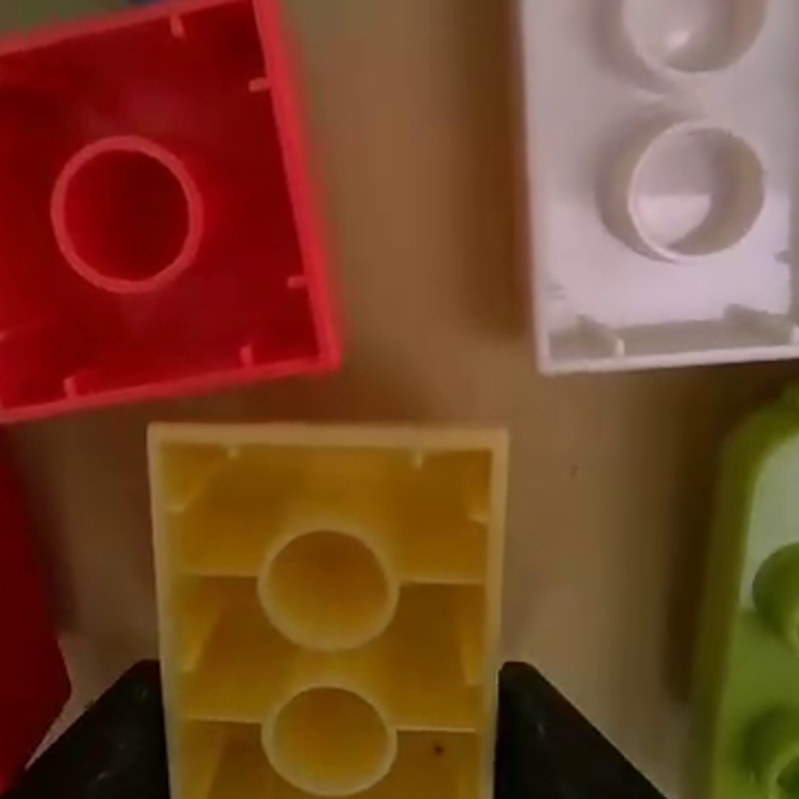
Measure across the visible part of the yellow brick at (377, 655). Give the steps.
Actual size ≈ 3.2 cm
Edge pixels: (160, 647), (497, 660)
Size in the image = √((497 - 160)² + (660 - 647)²) = 337 px
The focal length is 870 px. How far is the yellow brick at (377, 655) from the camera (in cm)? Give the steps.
Distance = focal length × actual size / size in the image = 870 × 3.2 / 337 = 8.3 cm
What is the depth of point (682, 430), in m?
0.10
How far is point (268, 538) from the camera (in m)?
0.08
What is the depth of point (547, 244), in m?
0.08
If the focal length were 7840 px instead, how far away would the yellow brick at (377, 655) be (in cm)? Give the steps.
Distance = focal length × actual size / size in the image = 7840 × 3.2 / 337 = 74.4 cm
